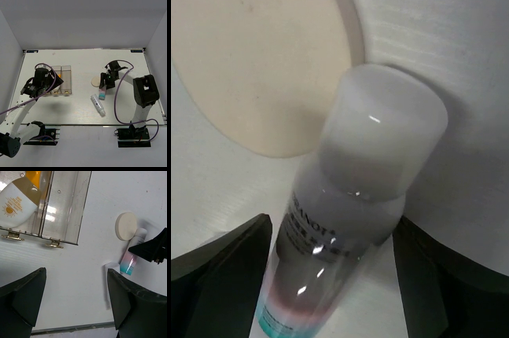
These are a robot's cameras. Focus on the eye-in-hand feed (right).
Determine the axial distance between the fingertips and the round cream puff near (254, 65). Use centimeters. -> Still 3cm.
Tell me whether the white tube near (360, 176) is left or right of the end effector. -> I'm going with right.
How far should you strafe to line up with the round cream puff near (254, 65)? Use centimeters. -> About 3cm left, I think.
